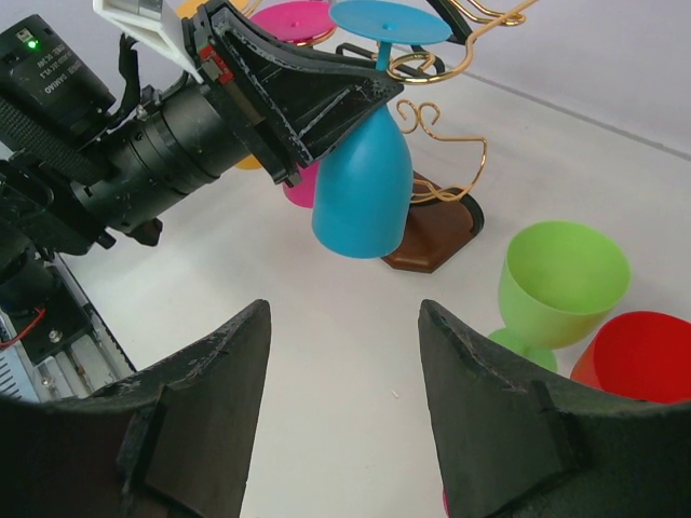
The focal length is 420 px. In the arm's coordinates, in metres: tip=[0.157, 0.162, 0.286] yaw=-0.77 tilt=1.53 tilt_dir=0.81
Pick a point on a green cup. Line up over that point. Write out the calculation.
Green cup: at (565, 274)
Spot straight below the gripper: (379, 466)
Error right in the picture ≈ 0.162 m
Error up in the picture ≈ 0.118 m
Picture right, in the arm's axes = (cos(yaw), sin(yaw)) = (cos(-0.77), sin(-0.77)) = (0.718, -0.696)
Picture up, in the arm's axes = (-sin(yaw), cos(yaw)) = (0.696, 0.718)
Move = error right × picture right + error up × picture up = 0.162 × (0.718, -0.696) + 0.118 × (0.696, 0.718) = (0.198, -0.028) m
Target = tip + move = (0.157, 0.162) + (0.198, -0.028) = (0.355, 0.134) m
Length of the move = √(0.198² + (-0.028)²) = 0.200 m
Already lined up (within 0.02 m)? 0.200 ≥ 0.02, so no
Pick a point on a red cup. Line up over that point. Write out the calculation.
Red cup: at (637, 358)
Spot straight below the gripper: (379, 466)
Error right in the picture ≈ 0.178 m
Error up in the picture ≈ 0.035 m
Picture right, in the arm's axes = (cos(yaw), sin(yaw)) = (cos(-0.77), sin(-0.77)) = (0.718, -0.696)
Picture up, in the arm's axes = (-sin(yaw), cos(yaw)) = (0.696, 0.718)
Move = error right × picture right + error up × picture up = 0.178 × (0.718, -0.696) + 0.035 × (0.696, 0.718) = (0.152, -0.099) m
Target = tip + move = (0.157, 0.162) + (0.152, -0.099) = (0.309, 0.063) m
Length of the move = √(0.152² + (-0.099)²) = 0.181 m
Already lined up (within 0.02 m)? 0.181 ≥ 0.02, so no
